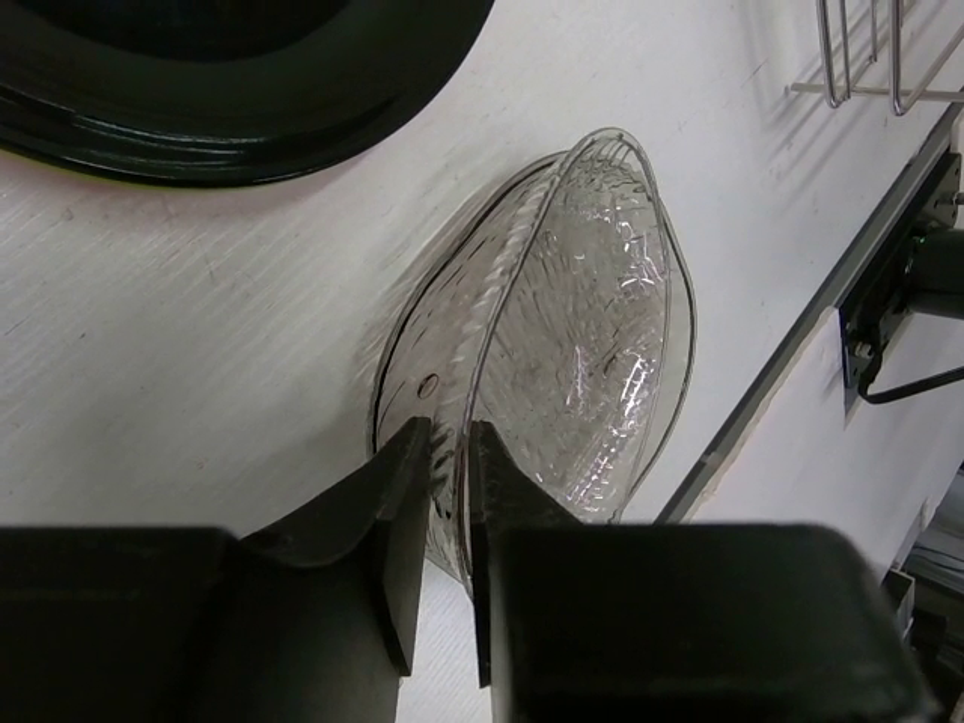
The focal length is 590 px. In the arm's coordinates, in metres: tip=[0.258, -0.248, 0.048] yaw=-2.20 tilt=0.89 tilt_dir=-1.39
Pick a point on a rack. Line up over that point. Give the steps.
Rack: at (832, 94)
Where the gripper would land: (396, 407)
Gap right in the image ≈ 0.212 m
Gap up in the image ≈ 0.100 m
Image right, in the arm's axes = (cos(yaw), sin(yaw)) = (cos(-2.20), sin(-2.20)) = (-0.589, -0.808)
Image up, in the arm's axes = (-sin(yaw), cos(yaw)) = (0.808, -0.589)
Move = gap right * image right + gap up * image up = 0.212 * (-0.589, -0.808) + 0.100 * (0.808, -0.589) = (-0.044, -0.230) m
Target = tip + move = (0.258, -0.248) + (-0.044, -0.230) = (0.214, -0.478) m
Length of the move = sqrt((-0.044)^2 + (-0.230)^2) = 0.234 m
Lined up before moving (within 0.02 m)? 0.234 >= 0.02, so no
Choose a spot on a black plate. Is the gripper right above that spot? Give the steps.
Black plate: at (148, 91)
Where the gripper would land: (396, 407)
Gap right in the image ≈ -0.056 m
Gap up in the image ≈ 0.075 m
Image right, in the arm's axes = (cos(yaw), sin(yaw)) = (cos(-2.20), sin(-2.20)) = (-0.589, -0.808)
Image up, in the arm's axes = (-sin(yaw), cos(yaw)) = (0.808, -0.589)
Move = gap right * image right + gap up * image up = -0.056 * (-0.589, -0.808) + 0.075 * (0.808, -0.589) = (0.094, 0.001) m
Target = tip + move = (0.258, -0.248) + (0.094, 0.001) = (0.352, -0.247) m
Length of the move = sqrt(0.094^2 + 0.001^2) = 0.094 m
Lined up (within 0.02 m)? 0.094 >= 0.02, so no
